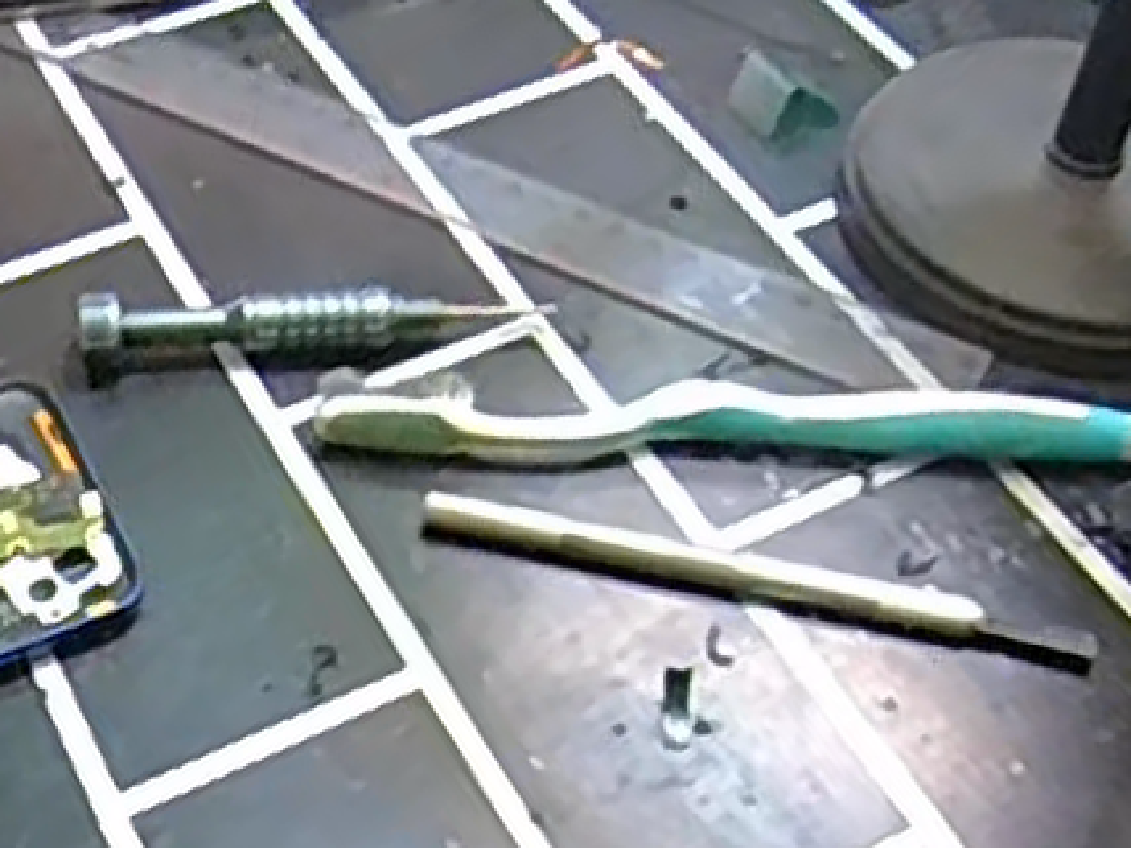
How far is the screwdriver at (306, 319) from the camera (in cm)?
43.2
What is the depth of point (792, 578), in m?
0.381
